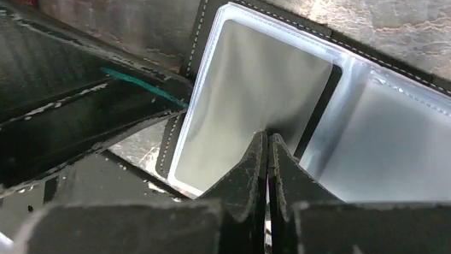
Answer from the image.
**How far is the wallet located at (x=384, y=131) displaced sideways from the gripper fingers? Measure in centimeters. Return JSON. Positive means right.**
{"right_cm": 4.8}

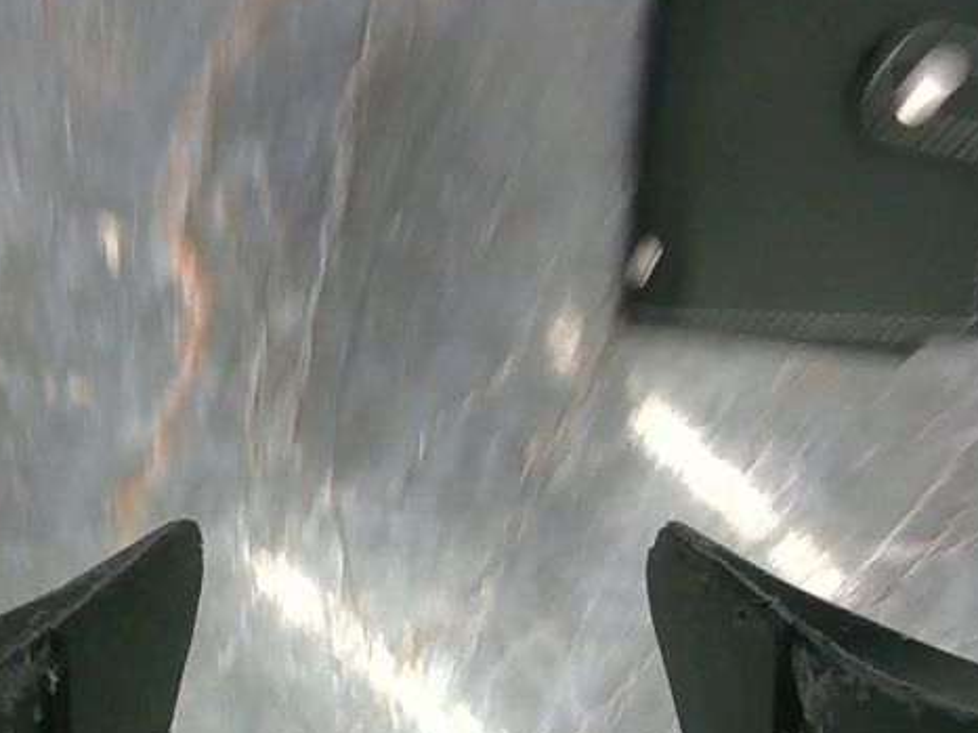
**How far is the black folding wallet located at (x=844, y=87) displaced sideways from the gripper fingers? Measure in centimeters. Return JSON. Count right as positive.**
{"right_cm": 9.1}

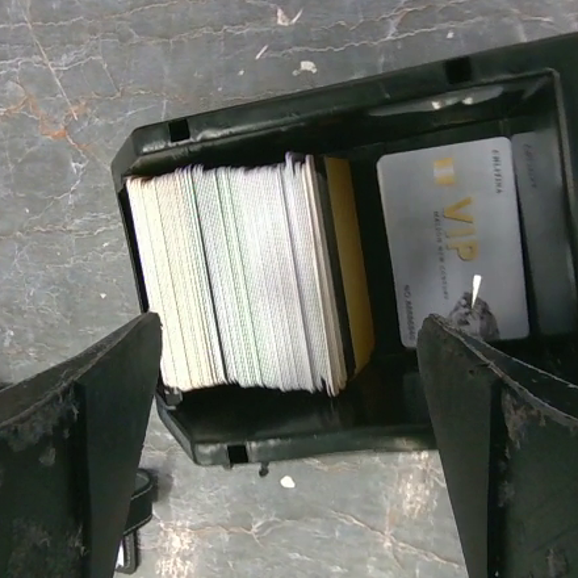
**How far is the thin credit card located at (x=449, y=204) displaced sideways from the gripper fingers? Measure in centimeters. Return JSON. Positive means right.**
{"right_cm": 7.0}

